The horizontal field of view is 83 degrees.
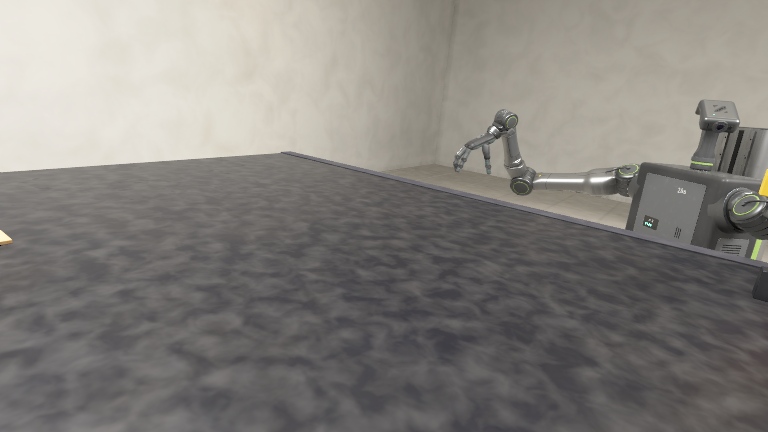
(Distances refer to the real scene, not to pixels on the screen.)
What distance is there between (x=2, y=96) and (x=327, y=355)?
351.2 centimetres

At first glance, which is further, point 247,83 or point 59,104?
point 247,83

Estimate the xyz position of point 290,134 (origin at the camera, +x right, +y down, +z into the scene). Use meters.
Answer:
(-1.062, -0.926, 4.913)

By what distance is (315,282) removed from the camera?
732mm

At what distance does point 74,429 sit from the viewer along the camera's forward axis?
394 mm

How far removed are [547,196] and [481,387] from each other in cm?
582.1

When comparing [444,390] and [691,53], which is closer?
[444,390]

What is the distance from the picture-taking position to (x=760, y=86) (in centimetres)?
500.0

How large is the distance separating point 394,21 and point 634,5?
310.9 centimetres

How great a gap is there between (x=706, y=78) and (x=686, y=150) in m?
0.879

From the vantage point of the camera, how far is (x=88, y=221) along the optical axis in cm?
90.5

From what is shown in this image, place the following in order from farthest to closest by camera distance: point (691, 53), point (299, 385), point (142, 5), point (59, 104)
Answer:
point (691, 53) > point (142, 5) > point (59, 104) > point (299, 385)

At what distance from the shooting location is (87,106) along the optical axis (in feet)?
10.695

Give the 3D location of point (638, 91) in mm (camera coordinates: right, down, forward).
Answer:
(3365, -1646, 5717)

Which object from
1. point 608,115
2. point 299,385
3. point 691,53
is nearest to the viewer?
point 299,385

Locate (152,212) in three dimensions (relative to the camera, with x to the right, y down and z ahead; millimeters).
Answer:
(-536, -8, 1001)

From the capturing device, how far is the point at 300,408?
44.6cm

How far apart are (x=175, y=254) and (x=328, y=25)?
4765 millimetres

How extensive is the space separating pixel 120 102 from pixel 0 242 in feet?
10.448

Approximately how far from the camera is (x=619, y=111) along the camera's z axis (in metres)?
5.885

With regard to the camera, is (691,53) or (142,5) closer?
(142,5)

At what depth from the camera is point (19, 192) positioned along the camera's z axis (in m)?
1.049

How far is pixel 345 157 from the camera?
18.928 ft
